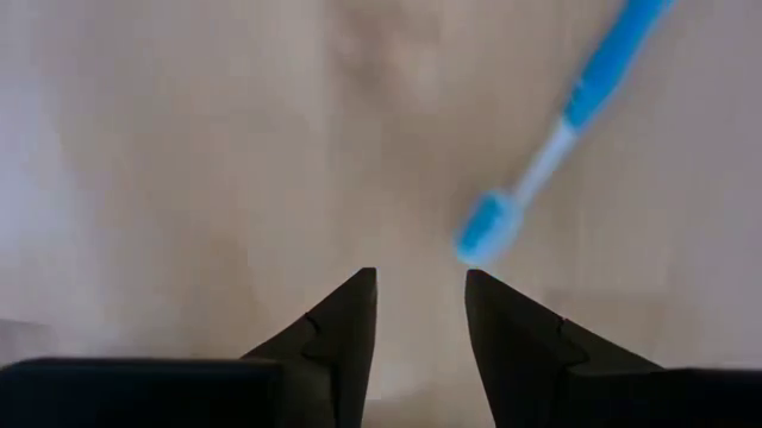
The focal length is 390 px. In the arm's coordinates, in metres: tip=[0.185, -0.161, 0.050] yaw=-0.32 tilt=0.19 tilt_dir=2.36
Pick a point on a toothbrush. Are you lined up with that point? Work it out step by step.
Toothbrush: at (488, 233)
Going straight down, the gripper lands at: (432, 224)
Gap right in the picture ≈ 0.024 m
Gap up in the picture ≈ -0.002 m
Picture right, in the arm's axes = (cos(yaw), sin(yaw)) = (cos(-0.32), sin(-0.32)) = (0.949, -0.315)
Picture up, in the arm's axes = (-sin(yaw), cos(yaw)) = (0.315, 0.949)
Move = gap right × picture right + gap up × picture up = 0.024 × (0.949, -0.315) + (-0.002) × (0.315, 0.949) = (0.022, -0.009) m
New position = tip + move = (0.185, -0.161) + (0.022, -0.009) = (0.207, -0.170) m
Length of the move = √(0.022² + (-0.009)²) = 0.024 m
Lined up (within 0.02 m)? 0.024 ≥ 0.02, so no
